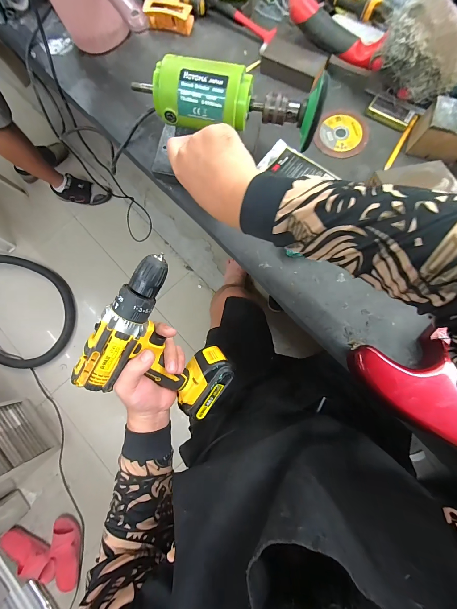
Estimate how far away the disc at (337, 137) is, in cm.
42.0
